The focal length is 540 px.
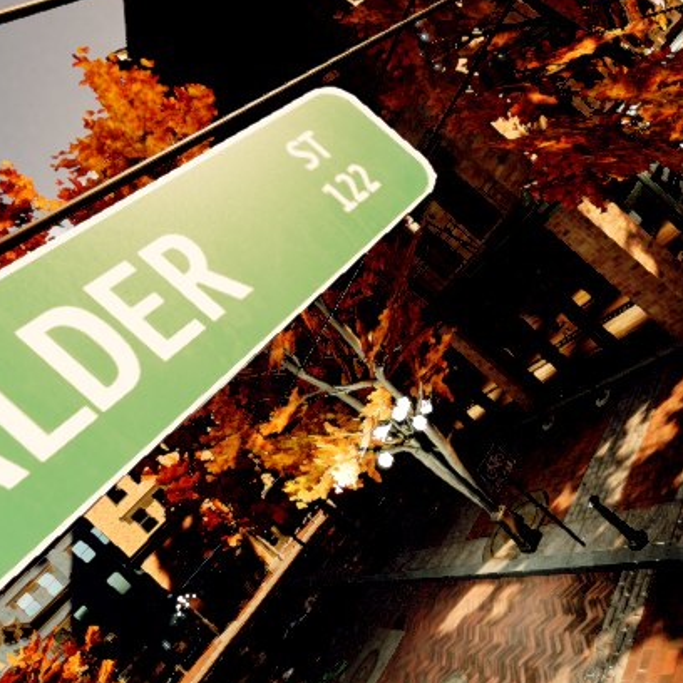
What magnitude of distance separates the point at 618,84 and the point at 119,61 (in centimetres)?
1271

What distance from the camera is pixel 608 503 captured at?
805cm

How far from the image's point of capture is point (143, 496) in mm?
41805

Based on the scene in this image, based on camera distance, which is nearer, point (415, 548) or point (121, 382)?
point (121, 382)

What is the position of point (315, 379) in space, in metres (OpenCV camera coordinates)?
(-0.43, 0.68, 10.56)

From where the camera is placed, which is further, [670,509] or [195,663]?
[195,663]

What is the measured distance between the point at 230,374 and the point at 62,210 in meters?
0.53

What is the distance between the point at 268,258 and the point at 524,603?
8.97 meters

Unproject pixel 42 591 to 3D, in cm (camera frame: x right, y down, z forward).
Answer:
(-2341, 1978, 4842)

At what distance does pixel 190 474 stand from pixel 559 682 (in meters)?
35.4

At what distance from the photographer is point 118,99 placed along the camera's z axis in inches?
320

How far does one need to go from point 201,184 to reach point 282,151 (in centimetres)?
26

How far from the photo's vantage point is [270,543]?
42897 millimetres

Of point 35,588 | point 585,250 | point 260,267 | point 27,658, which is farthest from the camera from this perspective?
point 35,588

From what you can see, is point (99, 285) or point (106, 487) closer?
point (106, 487)

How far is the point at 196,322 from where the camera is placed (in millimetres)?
1258

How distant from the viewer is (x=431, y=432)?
33.0 ft

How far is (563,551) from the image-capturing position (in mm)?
8271

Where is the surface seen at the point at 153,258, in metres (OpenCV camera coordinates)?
(-0.42, -0.20, 1.29)

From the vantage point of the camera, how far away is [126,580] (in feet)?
164

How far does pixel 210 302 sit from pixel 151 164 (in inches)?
15.8

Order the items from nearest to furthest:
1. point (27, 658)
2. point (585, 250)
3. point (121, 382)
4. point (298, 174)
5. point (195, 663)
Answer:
1. point (121, 382)
2. point (298, 174)
3. point (585, 250)
4. point (27, 658)
5. point (195, 663)

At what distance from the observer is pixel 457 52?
7.17m
